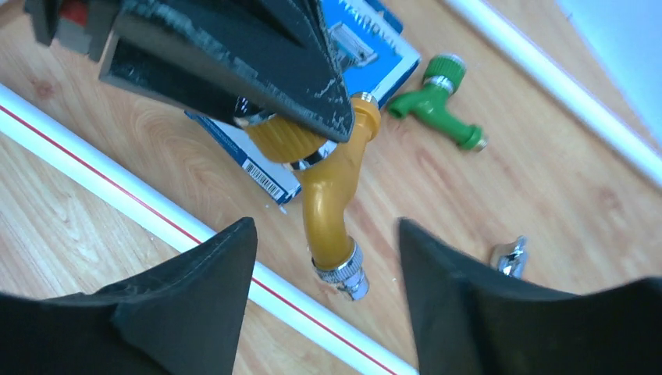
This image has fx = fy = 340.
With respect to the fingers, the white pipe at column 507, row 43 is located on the right.
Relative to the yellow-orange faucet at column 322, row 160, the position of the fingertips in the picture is lower.
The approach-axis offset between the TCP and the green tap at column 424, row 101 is 18.9 cm.
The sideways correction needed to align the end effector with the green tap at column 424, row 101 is 9.9 cm to the right.
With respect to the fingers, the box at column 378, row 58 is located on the right.
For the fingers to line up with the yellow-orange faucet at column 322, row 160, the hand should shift 0.4 cm to the right.
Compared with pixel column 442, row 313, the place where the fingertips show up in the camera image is higher.
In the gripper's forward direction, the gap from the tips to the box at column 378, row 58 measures 20.5 cm.
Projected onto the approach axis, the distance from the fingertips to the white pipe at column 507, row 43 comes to 29.6 cm.
